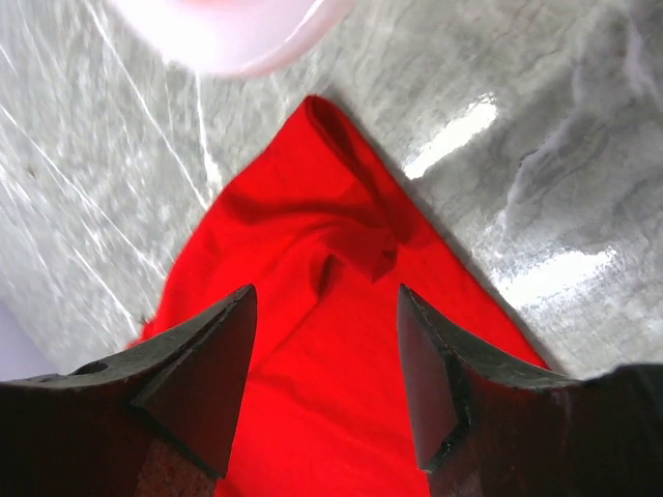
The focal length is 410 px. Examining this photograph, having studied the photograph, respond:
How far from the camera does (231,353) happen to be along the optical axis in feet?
0.383

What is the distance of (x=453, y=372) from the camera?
0.076 m

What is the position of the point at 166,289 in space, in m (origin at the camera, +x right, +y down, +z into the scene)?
(-0.137, 0.034, 0.320)

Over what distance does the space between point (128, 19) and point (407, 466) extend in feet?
1.084

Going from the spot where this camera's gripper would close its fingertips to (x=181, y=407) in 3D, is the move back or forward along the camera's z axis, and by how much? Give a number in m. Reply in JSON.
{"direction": "back", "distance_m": 0.067}

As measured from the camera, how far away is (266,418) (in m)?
0.345

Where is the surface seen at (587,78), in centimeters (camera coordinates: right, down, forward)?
(8.0, -5.4, 13.0)

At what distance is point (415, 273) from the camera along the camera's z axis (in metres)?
0.197

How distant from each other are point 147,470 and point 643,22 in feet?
0.551

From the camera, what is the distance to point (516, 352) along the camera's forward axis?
18.1cm

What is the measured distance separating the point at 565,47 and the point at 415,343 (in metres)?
0.107

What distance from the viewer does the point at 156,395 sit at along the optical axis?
71mm

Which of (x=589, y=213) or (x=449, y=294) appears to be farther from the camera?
(x=449, y=294)

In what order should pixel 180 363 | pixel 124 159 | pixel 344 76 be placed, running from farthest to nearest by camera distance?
pixel 124 159
pixel 344 76
pixel 180 363

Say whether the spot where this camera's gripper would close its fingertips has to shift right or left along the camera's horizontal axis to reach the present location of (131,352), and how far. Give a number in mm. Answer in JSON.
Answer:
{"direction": "left", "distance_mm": 40}

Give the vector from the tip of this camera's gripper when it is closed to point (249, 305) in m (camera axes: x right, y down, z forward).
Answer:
(-0.026, 0.002, -0.010)

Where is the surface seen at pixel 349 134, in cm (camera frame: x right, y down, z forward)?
(0.4, -5.1, 18.3)

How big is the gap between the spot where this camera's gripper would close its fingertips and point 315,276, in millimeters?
72

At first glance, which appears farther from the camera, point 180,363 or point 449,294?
point 449,294

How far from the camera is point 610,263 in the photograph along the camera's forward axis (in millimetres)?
148

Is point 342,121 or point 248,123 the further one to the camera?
point 248,123

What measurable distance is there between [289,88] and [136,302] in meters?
0.310

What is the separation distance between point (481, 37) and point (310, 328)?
0.187 m

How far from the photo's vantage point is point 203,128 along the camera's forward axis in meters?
0.244

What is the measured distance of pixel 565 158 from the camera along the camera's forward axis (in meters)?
0.143

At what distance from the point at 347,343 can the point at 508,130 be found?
0.152m

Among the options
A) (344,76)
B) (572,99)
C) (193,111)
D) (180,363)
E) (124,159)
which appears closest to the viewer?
(180,363)
